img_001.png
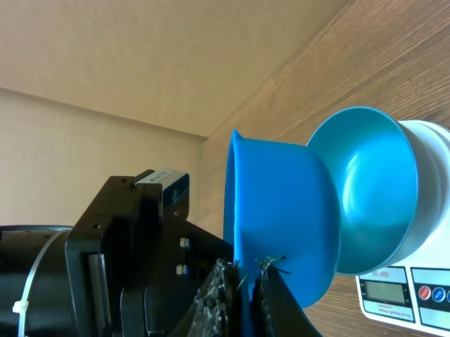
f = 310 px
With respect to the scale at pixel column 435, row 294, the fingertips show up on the left side of the frame.
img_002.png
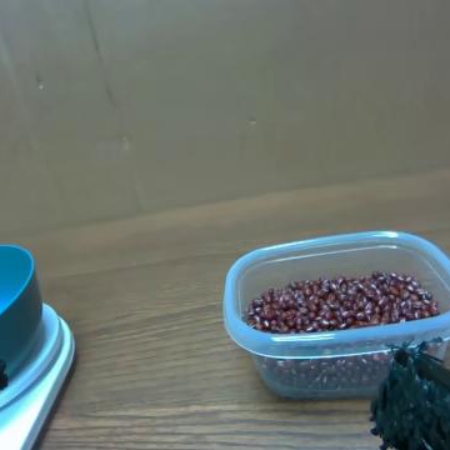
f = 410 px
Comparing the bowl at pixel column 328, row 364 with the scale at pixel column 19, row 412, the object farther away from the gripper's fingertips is the scale.
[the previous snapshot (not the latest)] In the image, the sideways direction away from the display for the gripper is left.
